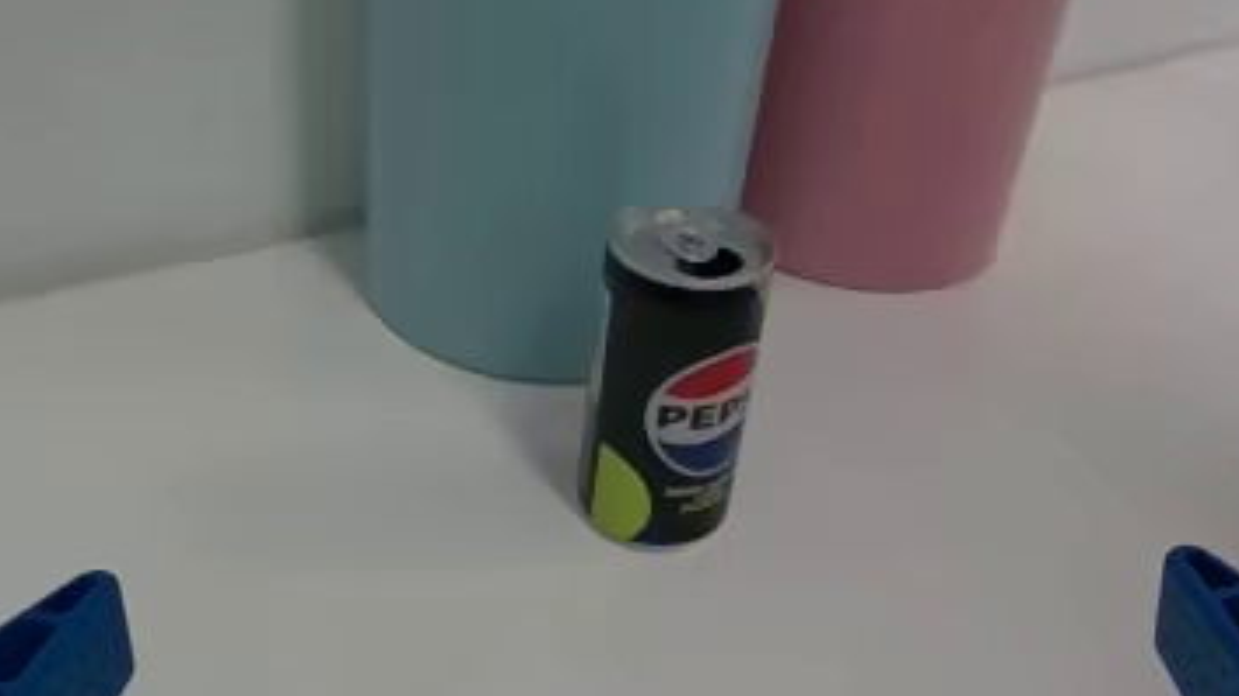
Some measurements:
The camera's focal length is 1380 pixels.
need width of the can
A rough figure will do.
5cm
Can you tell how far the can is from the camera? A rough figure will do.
42cm
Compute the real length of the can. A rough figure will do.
11cm
